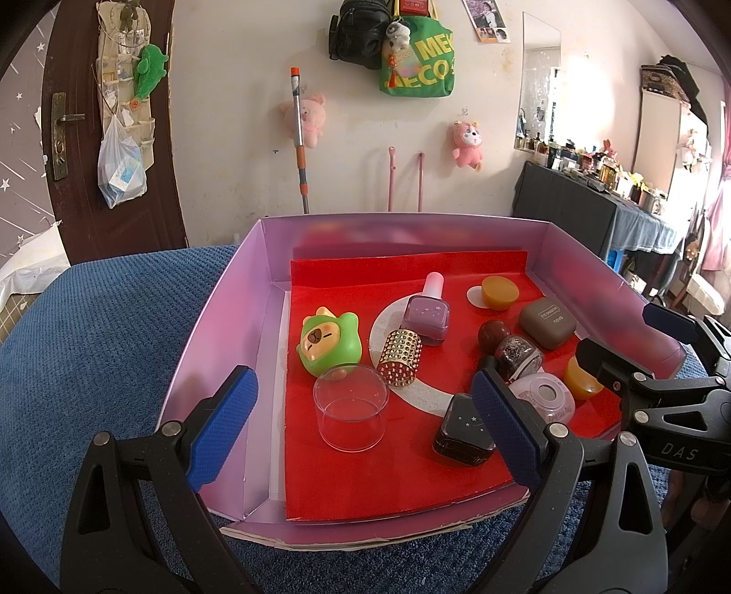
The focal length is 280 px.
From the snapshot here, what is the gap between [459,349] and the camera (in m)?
0.20

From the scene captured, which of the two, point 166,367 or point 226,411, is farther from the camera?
point 166,367

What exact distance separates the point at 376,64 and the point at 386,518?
1.29 m

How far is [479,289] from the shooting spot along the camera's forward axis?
0.26 m

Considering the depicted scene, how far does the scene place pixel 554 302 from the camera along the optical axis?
220 mm

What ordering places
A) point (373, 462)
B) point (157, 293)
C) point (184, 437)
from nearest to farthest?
point (184, 437)
point (373, 462)
point (157, 293)

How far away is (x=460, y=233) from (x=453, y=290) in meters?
0.06

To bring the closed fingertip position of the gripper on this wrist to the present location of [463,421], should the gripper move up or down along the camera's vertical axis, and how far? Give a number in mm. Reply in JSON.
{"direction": "down", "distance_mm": 34}

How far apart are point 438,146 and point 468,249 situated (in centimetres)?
116.2

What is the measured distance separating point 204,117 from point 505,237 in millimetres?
1332

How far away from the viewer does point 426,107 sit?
1076 mm

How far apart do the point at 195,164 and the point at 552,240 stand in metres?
1.41

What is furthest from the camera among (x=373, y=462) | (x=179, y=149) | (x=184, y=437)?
(x=179, y=149)

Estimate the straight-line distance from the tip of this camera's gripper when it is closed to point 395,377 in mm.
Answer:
50

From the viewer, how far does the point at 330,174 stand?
1220 mm

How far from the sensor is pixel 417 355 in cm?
17.5

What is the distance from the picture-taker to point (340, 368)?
5.82 inches

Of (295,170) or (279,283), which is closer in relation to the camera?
(279,283)

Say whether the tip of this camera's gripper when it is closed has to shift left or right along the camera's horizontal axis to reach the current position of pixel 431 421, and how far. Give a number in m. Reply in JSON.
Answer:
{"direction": "right", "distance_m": 0.042}

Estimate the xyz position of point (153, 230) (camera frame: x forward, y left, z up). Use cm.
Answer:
(94.5, 90.2, 26.3)

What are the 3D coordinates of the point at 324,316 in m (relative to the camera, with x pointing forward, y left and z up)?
(0.179, 0.025, -0.015)

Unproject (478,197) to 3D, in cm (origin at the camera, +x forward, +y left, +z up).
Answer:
(137.3, -61.7, 50.9)

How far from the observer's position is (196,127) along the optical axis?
0.97 m

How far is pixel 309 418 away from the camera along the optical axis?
154mm

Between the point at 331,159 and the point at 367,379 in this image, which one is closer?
the point at 367,379

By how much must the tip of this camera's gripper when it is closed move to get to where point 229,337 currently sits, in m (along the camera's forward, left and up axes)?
(0.021, 0.079, 0.008)

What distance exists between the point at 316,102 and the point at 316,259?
1.07m
